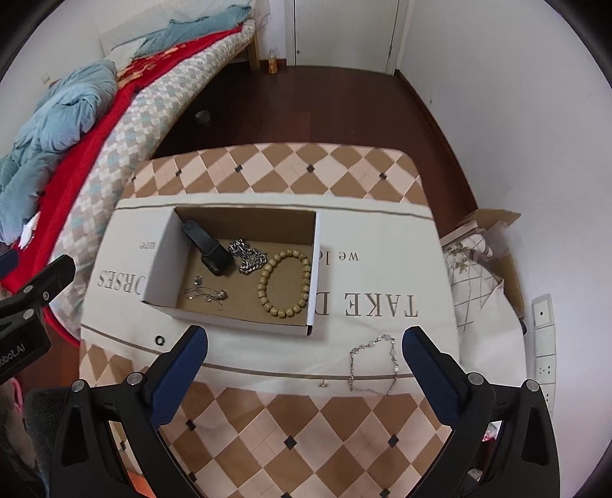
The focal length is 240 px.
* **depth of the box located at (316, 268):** 217 millimetres
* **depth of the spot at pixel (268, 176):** 357 millimetres
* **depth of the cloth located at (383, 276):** 290 millimetres
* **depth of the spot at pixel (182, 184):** 357 millimetres
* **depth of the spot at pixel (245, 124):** 1114 millimetres
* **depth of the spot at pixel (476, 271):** 566 millimetres
